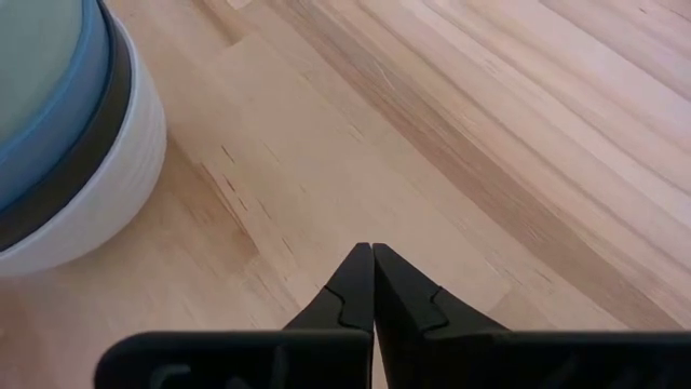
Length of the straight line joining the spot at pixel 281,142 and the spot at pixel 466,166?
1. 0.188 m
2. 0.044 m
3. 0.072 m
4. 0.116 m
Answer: 4
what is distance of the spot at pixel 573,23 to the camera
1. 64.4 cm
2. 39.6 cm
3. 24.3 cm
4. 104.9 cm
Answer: 3
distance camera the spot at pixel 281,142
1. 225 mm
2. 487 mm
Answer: 1
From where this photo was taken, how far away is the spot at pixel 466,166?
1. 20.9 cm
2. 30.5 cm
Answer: 1
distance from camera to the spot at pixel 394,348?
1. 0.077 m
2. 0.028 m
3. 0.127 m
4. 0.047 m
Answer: 1
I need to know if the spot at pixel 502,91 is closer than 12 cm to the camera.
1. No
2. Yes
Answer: 1
